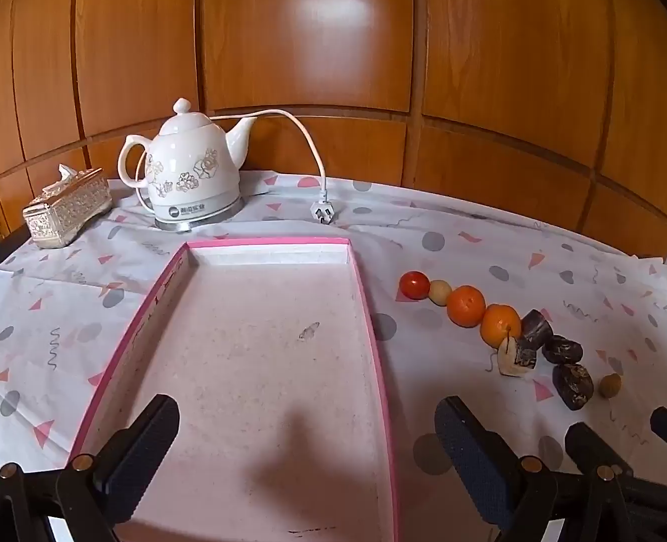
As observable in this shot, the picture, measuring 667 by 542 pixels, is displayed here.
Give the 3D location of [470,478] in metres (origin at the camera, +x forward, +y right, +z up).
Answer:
(0.067, 0.042, -0.058)

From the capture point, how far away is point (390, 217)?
46.8cm

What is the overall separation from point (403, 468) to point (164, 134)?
1.598ft

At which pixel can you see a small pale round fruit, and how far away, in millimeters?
(440,292), 296 millimeters

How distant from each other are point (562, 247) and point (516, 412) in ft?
1.368

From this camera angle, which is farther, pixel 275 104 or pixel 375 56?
pixel 275 104

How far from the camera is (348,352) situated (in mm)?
234

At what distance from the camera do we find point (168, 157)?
0.367m

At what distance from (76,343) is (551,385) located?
462mm

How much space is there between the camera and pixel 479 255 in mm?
384

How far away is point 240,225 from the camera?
39.3 cm

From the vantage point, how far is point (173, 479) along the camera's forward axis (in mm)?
134

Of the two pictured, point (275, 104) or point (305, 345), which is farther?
point (275, 104)

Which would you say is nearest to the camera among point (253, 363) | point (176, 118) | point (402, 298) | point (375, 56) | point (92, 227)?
point (253, 363)

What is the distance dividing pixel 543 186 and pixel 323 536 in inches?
24.34

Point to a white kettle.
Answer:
(189, 177)

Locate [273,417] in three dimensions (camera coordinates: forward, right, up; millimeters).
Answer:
(182, -38, -95)

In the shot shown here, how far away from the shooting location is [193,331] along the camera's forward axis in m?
0.243

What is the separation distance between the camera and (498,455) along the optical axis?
0.062 m

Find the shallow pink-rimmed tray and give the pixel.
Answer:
[367,298]
